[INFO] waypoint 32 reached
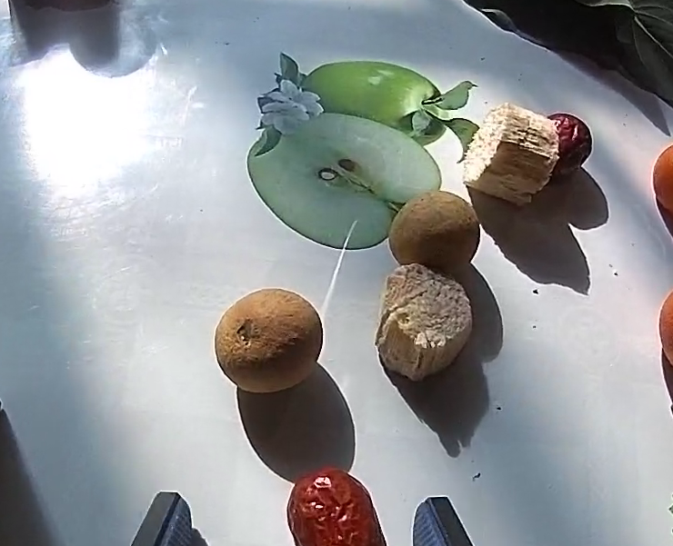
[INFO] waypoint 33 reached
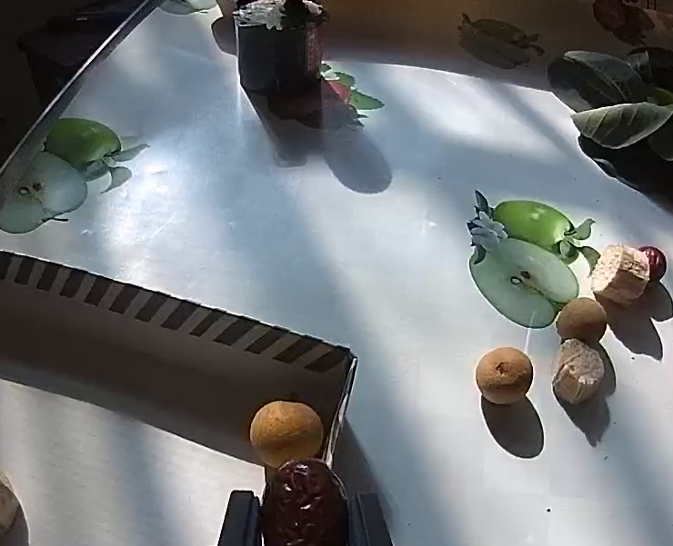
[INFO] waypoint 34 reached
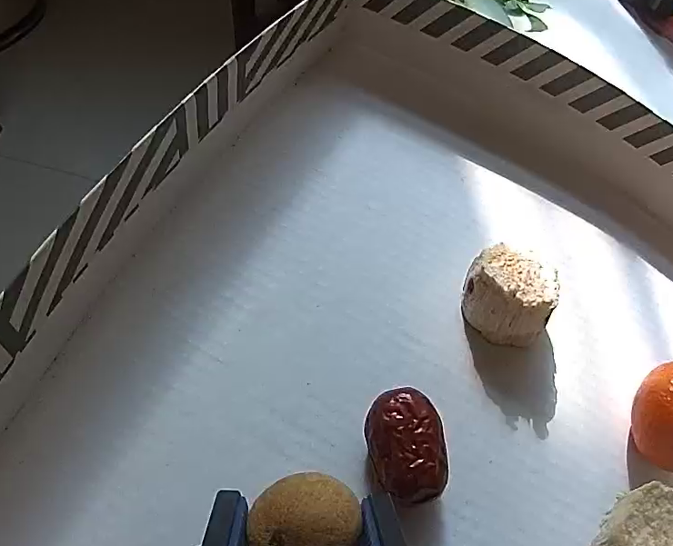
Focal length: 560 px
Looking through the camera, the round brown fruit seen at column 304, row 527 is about 101 mm away.
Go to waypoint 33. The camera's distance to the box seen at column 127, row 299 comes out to 210 mm.
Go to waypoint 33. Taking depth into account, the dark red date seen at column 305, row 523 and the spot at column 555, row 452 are 155 mm apart.
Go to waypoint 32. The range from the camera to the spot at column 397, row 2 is 241 mm.
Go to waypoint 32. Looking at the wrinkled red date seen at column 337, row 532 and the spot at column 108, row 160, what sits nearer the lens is the wrinkled red date seen at column 337, row 532.
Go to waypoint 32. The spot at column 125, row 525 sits 113 mm from the camera.
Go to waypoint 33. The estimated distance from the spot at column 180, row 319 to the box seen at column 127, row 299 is 23 mm.
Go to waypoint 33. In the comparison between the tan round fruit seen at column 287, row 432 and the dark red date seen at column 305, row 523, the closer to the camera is the dark red date.
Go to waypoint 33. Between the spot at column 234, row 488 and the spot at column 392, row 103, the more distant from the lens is the spot at column 392, row 103.
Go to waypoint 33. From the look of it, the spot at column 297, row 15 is 340 mm from the camera.
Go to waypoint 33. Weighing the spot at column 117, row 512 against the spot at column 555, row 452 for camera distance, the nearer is the spot at column 117, row 512.
